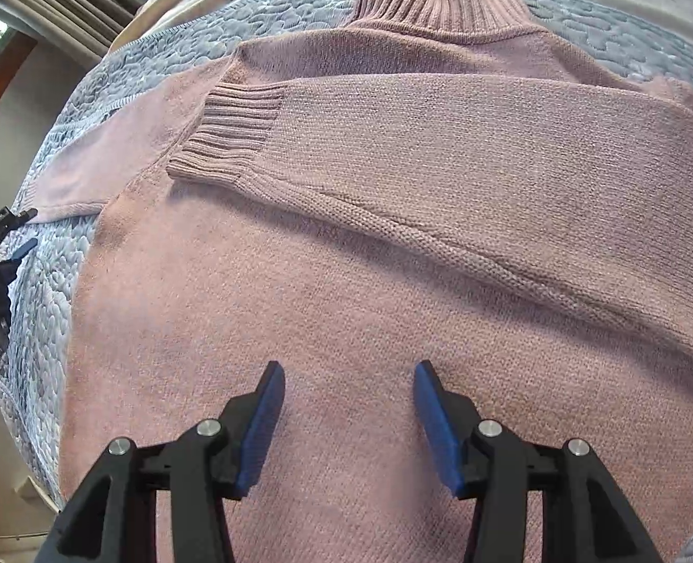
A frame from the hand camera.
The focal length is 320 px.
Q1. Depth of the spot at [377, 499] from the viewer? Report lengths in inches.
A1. ~4.5 inches

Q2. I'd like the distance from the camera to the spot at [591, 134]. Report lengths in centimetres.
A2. ~11.0 centimetres

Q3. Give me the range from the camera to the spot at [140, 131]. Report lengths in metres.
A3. ~0.255 metres

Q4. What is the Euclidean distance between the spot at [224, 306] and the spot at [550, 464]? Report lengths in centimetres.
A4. ~16.7 centimetres

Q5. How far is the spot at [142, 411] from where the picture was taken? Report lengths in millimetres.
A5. ~164 millimetres

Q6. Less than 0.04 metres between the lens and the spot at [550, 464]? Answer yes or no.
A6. No

